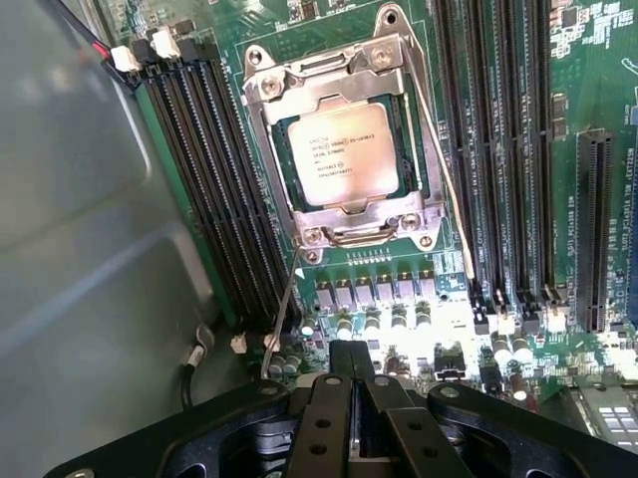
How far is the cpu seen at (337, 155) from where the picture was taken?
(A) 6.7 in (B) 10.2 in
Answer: (A)
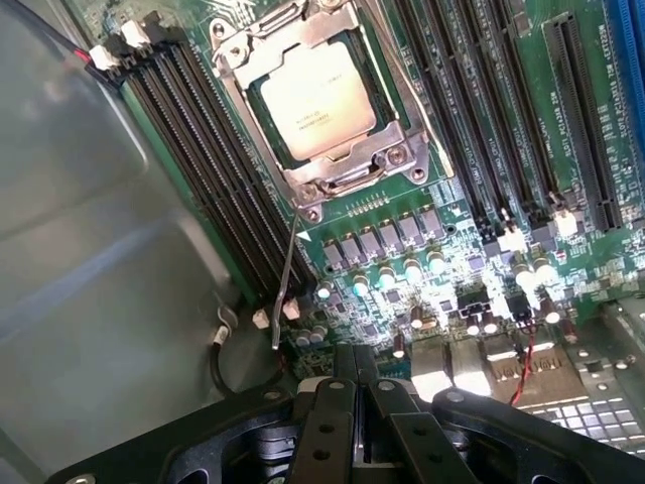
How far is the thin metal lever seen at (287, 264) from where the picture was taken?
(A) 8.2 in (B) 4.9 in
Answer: (A)
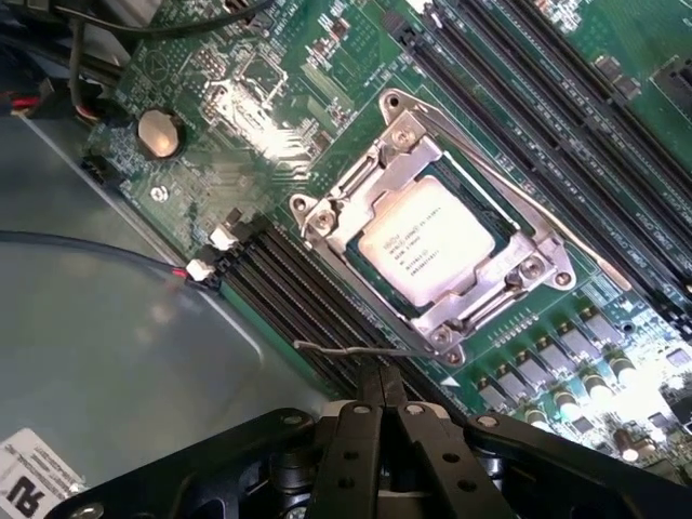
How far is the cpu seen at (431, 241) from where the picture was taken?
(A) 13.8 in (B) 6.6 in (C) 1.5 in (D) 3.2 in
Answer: (B)
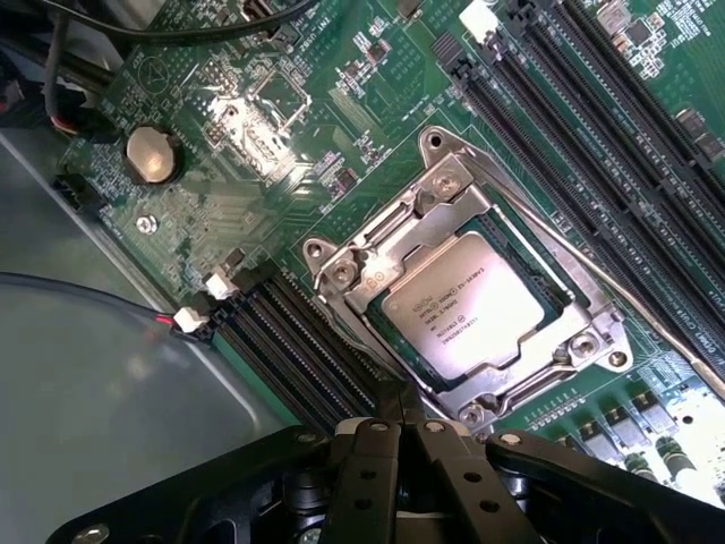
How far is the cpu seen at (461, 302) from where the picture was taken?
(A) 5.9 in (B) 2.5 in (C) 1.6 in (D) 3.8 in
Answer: (A)
